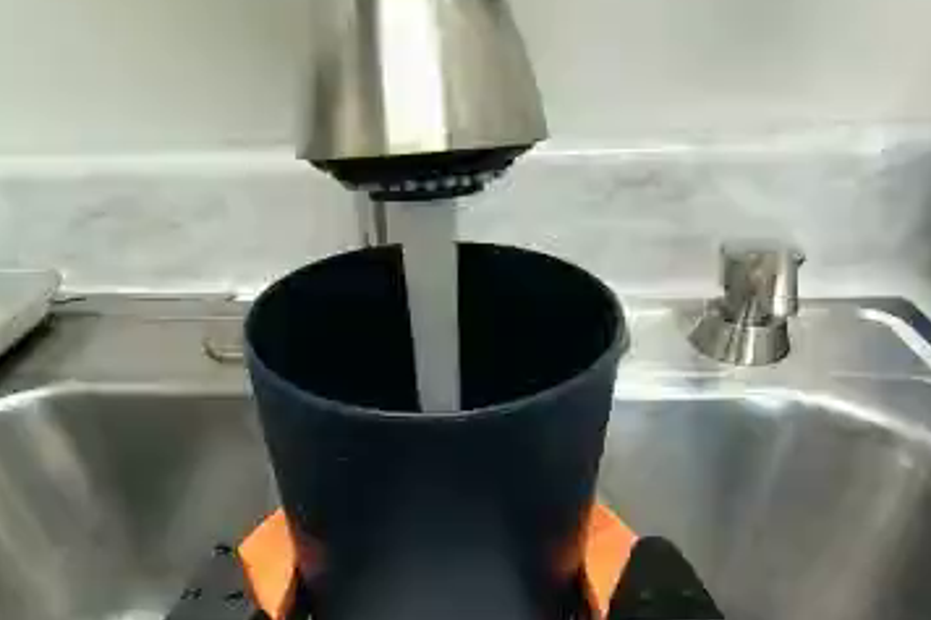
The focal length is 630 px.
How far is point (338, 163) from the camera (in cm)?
12.2
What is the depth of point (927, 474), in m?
0.294
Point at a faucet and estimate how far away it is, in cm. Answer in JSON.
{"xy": [738, 328], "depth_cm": 34.9}
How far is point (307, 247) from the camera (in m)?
0.445
